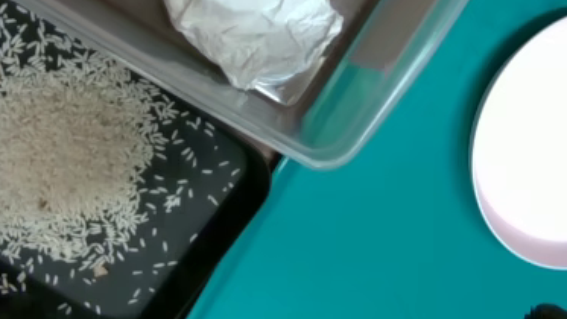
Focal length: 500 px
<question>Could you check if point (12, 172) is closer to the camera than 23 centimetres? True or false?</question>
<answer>False</answer>
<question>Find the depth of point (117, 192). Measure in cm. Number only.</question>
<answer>31.2</answer>
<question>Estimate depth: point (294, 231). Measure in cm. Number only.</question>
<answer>34.0</answer>
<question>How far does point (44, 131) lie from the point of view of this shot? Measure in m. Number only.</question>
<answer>0.295</answer>
